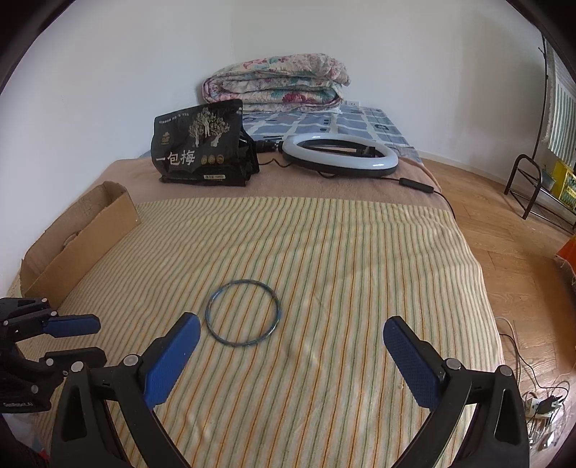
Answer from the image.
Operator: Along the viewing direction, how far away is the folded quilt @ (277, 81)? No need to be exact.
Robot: 0.85 m.
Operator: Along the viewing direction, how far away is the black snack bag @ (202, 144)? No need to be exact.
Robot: 0.35 m.
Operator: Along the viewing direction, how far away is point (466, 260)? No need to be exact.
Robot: 0.22 m.
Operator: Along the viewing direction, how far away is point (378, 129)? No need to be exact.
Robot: 0.73 m.
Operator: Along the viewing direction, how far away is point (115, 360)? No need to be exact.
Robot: 0.15 m.
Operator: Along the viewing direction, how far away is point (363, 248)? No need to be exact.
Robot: 0.24 m.
